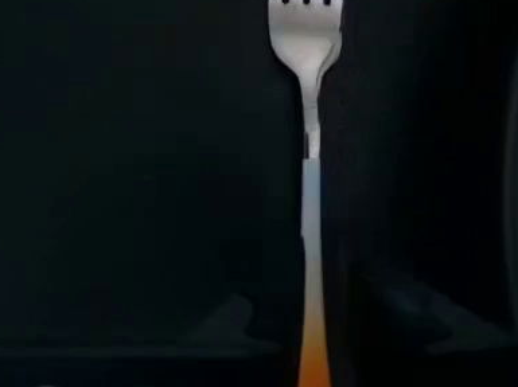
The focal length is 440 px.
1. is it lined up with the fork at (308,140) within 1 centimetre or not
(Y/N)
N.
